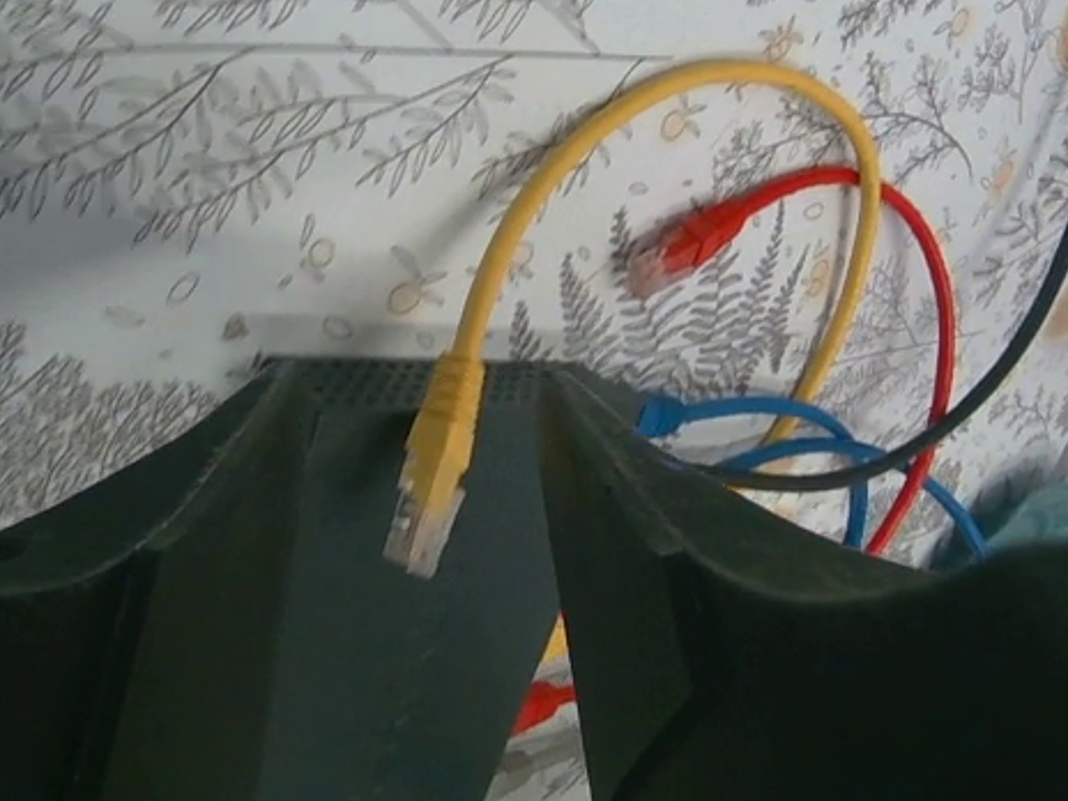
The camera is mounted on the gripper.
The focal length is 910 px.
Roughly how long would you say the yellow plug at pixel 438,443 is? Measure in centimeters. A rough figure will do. 4 centimeters
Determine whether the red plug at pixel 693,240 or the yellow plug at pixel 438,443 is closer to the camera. the yellow plug
